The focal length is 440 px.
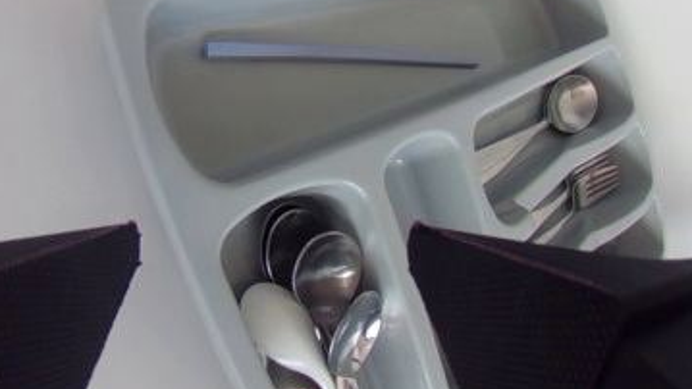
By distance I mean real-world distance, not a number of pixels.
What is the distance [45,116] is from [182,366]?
111mm

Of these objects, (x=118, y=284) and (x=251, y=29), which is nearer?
(x=118, y=284)

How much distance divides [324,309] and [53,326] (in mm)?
118

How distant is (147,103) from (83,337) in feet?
0.264

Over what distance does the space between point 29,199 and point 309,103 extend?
12.7 cm

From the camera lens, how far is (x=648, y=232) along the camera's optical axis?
1.055 feet

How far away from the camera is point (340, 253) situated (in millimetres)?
166

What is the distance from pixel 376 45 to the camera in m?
0.223

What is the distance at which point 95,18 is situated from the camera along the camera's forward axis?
0.146 meters

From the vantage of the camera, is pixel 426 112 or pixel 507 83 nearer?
pixel 426 112

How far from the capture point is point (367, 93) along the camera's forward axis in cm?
21.4

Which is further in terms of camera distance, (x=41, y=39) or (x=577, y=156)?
(x=577, y=156)

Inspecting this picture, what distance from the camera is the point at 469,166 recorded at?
0.185 metres

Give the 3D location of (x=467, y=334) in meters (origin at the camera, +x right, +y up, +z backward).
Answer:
(0.025, -0.028, -0.083)

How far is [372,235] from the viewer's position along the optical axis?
0.535 ft

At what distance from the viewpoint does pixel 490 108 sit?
196 mm

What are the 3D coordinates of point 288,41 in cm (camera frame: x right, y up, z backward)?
(-2.6, 7.0, -19.2)
